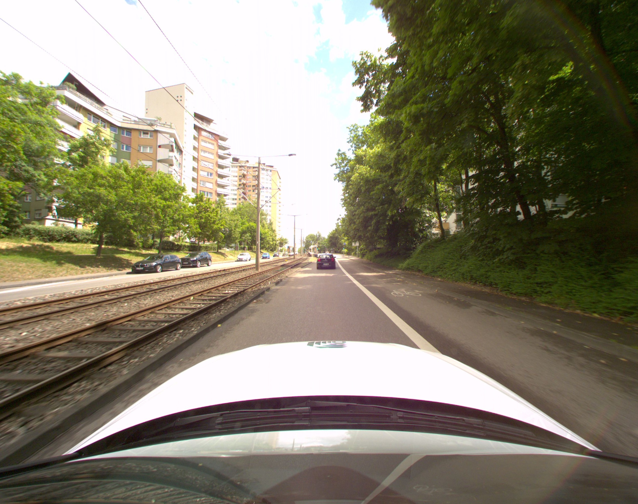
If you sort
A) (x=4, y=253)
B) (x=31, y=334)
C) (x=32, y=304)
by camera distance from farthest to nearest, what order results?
(x=4, y=253), (x=32, y=304), (x=31, y=334)

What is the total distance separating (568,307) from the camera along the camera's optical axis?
18.8ft

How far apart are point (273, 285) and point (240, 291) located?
4.71ft

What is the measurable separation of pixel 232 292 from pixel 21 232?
82.1 ft

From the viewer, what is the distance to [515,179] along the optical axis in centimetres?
738

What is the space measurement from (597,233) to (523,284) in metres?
2.46

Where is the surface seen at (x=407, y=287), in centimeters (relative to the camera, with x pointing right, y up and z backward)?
(353, -154, -1001)

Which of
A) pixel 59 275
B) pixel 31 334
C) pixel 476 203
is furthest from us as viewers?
pixel 59 275

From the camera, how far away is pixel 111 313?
622 cm

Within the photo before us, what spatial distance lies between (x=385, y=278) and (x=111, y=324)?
37.6 feet

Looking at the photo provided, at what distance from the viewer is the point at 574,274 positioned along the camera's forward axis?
20.3 feet

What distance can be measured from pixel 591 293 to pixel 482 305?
2.18 meters

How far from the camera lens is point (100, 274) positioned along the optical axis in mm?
16704

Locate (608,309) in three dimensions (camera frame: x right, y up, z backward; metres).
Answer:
(6.01, -1.22, -5.04)

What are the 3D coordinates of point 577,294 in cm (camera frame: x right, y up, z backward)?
(611, -105, -574)

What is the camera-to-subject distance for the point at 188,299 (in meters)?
8.15

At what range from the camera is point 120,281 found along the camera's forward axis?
43.2 ft

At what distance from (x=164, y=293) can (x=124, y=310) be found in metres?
3.02

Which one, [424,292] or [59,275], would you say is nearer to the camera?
[424,292]

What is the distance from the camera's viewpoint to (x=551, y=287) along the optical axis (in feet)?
20.7

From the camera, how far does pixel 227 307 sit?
680 centimetres
